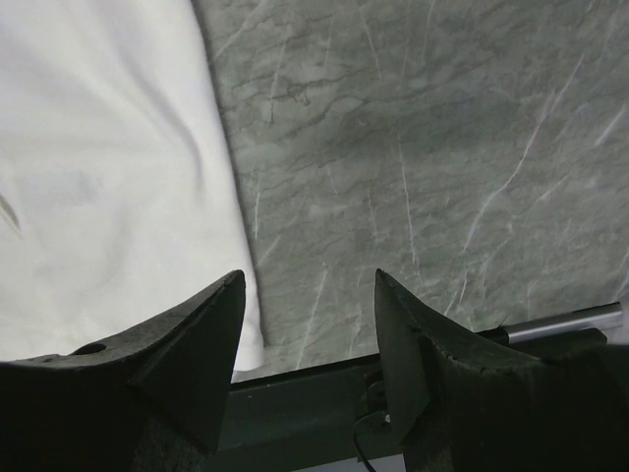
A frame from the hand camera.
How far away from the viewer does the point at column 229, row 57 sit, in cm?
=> Approximately 18.9 centimetres
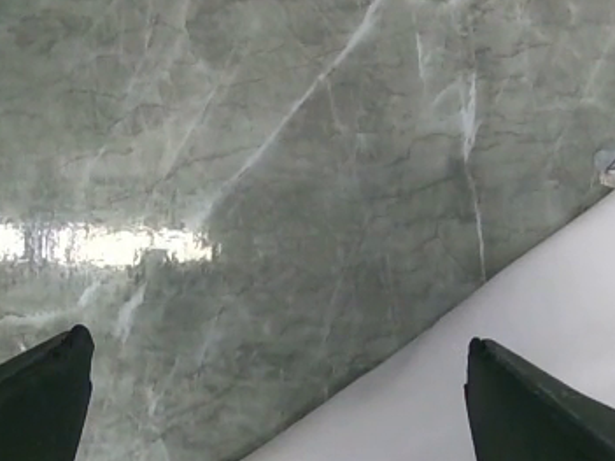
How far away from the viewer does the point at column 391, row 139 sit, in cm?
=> Approximately 25.6 centimetres
